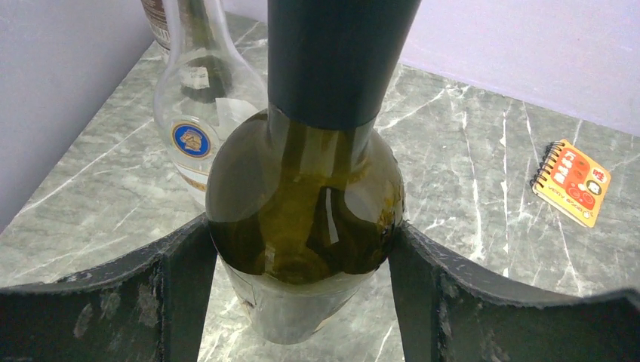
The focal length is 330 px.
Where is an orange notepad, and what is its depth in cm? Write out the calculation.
Position in the image: (572, 180)
Endpoints: (542, 161), (602, 202)
Size in the image = √((602 − 542)² + (202 − 161)²) = 73 px
Real size ≈ 8.7 cm
Distance = focal length × real size ÷ size in the image = 330 × 8.7 ÷ 73 = 39.3 cm
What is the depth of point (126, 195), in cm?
33.9
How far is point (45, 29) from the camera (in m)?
0.318
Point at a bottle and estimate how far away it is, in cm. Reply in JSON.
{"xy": [305, 188], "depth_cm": 9.3}
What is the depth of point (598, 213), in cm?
41.0
